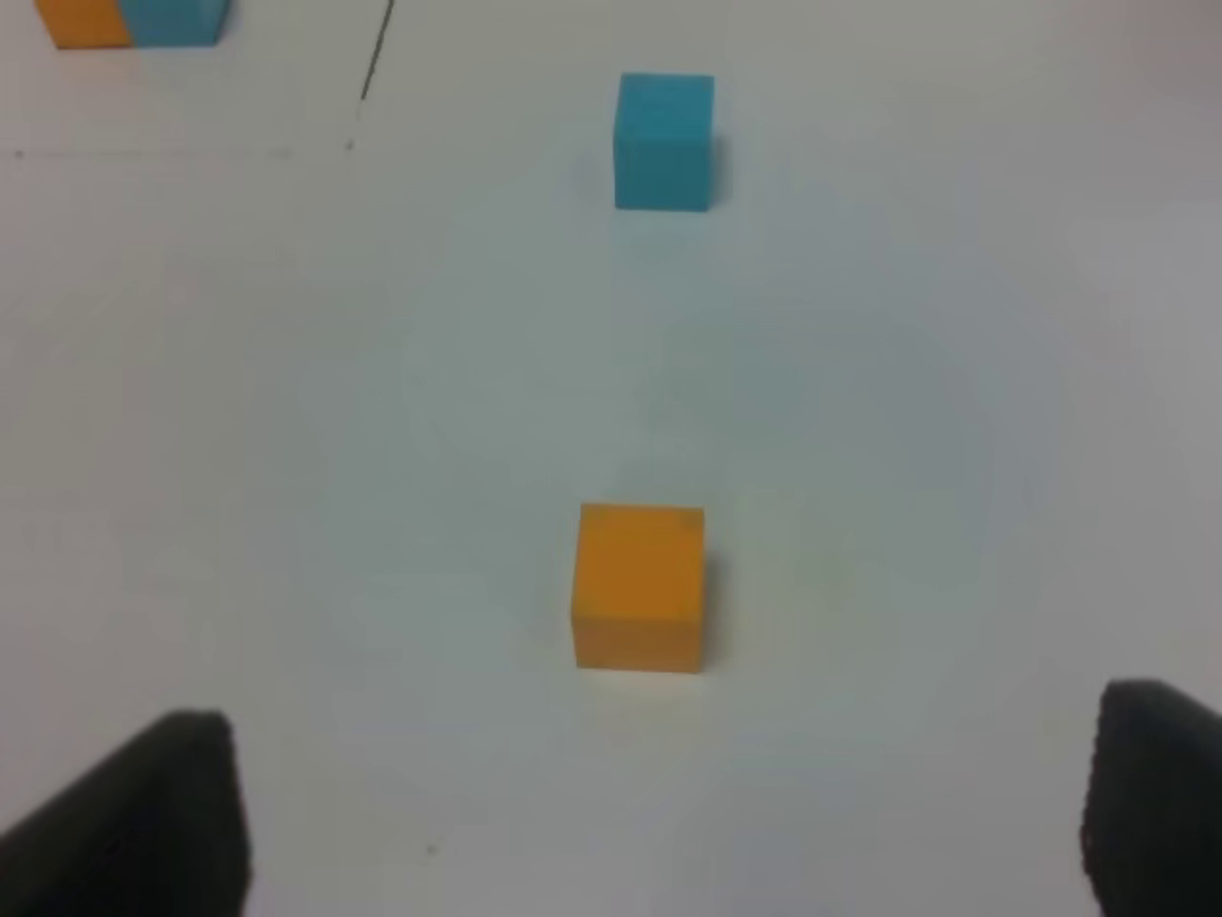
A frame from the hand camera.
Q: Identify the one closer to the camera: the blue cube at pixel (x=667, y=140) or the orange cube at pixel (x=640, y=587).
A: orange cube
